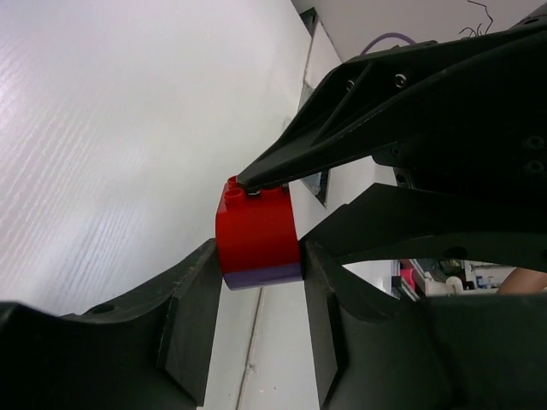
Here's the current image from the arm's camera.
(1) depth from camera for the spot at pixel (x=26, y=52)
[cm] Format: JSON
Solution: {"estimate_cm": 24}
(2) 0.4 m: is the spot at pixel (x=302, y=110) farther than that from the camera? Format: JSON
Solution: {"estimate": false}
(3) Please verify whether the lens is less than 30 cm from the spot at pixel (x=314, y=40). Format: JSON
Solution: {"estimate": false}
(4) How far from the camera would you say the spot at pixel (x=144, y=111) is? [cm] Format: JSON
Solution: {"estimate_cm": 32}
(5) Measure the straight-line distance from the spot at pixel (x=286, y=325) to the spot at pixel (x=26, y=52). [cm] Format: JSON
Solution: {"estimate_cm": 40}
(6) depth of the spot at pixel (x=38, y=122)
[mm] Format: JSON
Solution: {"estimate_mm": 243}
